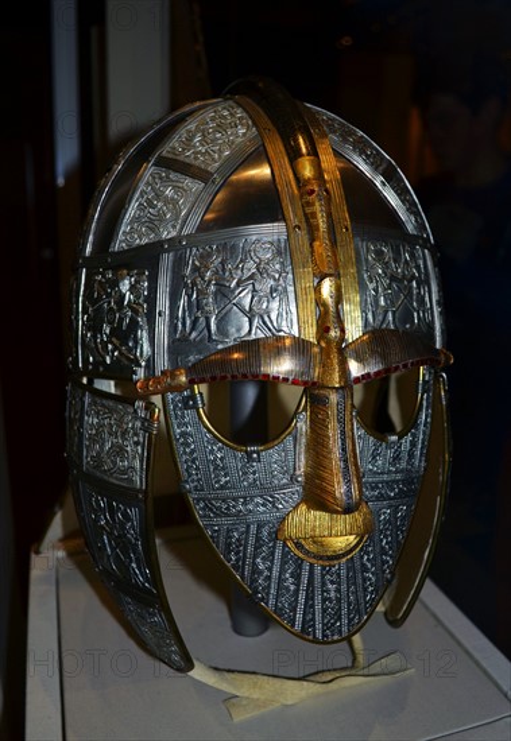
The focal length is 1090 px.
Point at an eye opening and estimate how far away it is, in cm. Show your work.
Pixel: (250, 411)
Edge pixels: (197, 412), (301, 408)
Size in pixels = √((301 − 197)² + (412 − 408)²) = 104 px
True size ≈ 6.0 cm
Distance = focal length × true size / size in pixels = 1090 × 6.0 / 104 = 62.9 cm
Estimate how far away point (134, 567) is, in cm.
55.5
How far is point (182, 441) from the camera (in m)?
0.529
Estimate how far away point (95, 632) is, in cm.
64.9
